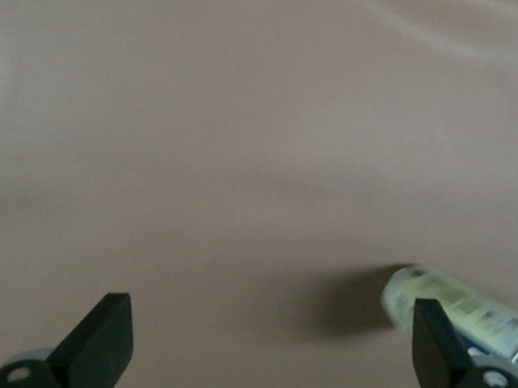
1. How far should the end effector advance along its axis to be level with the can located at column 492, row 330, in cm? Tell me briefly.
Roughly 20.3 centimetres.
2. What's the left-right and up-down distance between where the gripper is pointing and the can located at column 492, row 330, in cm? Tell me briefly.
Roughly 15.9 centimetres right and 10.3 centimetres down.
